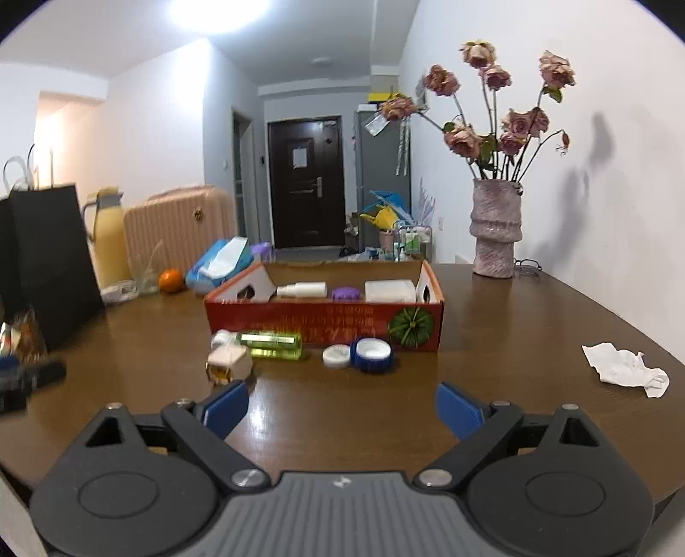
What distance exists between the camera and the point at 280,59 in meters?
2.998

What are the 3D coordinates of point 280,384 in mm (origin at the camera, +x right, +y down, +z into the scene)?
(-74, 87, 358)

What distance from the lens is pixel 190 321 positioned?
536 millimetres

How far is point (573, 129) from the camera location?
532 millimetres

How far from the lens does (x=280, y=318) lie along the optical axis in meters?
0.417

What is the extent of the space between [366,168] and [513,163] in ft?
8.835

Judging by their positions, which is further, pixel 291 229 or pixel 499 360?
pixel 291 229

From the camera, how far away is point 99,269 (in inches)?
29.43

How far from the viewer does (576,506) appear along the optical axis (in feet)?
0.125

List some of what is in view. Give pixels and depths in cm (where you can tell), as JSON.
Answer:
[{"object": "white spray bottle", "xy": [302, 290], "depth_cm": 60.8}, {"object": "crumpled tissue", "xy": [625, 369]}, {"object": "blue jar", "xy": [371, 354], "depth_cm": 37.1}, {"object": "green bottle", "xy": [270, 345], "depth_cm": 40.2}, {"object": "white block", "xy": [391, 290], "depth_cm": 53.4}, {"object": "red cardboard box", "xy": [326, 321], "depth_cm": 41.0}]

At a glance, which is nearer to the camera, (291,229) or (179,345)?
(179,345)

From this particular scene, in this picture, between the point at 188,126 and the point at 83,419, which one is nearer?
the point at 83,419

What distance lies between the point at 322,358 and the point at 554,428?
34.3 centimetres

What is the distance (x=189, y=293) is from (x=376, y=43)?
3346 mm

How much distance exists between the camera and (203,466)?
0.061 meters

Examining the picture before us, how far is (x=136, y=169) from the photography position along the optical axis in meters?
2.562

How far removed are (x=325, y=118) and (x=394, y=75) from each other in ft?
5.130

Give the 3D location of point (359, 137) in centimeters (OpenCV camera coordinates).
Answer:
(16.5, -175.5, 292.8)
